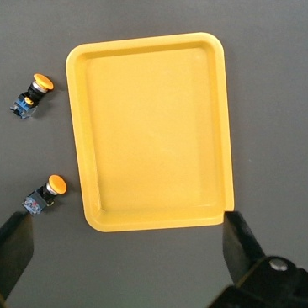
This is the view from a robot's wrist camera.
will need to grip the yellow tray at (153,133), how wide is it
approx. 26.7 cm

